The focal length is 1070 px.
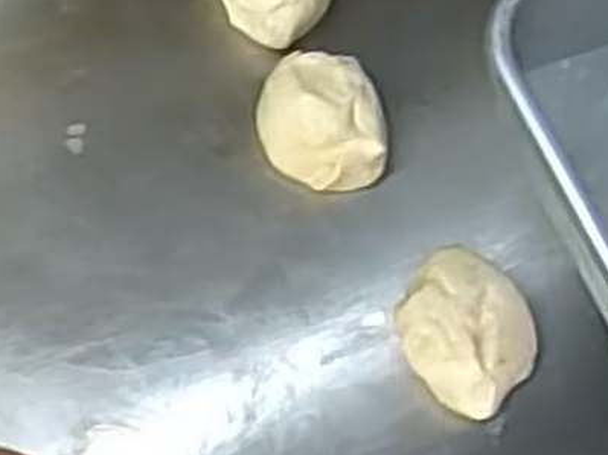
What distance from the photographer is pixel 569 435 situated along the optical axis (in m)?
0.505

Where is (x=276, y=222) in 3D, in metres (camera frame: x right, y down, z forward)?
(-0.014, -0.002, 0.522)

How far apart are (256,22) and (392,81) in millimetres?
86

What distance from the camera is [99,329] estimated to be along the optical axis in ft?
1.587

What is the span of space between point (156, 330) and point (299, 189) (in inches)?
4.06

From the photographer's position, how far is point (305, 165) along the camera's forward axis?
0.520m

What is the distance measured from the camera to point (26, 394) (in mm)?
469

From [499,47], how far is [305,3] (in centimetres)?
20.2

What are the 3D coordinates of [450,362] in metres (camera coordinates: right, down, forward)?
(0.064, 0.060, 0.483)

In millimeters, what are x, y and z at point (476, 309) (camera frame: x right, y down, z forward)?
(76, 37, 491)

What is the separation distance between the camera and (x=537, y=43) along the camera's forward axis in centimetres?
39.9

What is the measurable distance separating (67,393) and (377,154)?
0.183 metres

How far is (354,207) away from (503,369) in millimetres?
106

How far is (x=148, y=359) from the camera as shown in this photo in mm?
483

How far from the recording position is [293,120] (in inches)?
20.08

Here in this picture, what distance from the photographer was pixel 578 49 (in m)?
0.412

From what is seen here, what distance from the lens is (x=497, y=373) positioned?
1.600ft
